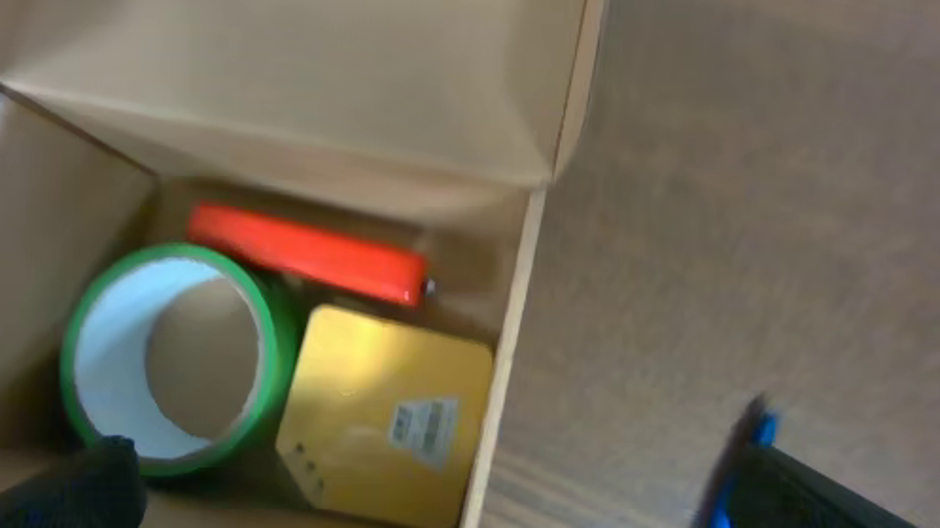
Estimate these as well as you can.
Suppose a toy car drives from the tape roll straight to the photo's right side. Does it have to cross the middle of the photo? Yes
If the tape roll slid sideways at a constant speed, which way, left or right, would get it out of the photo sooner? Left
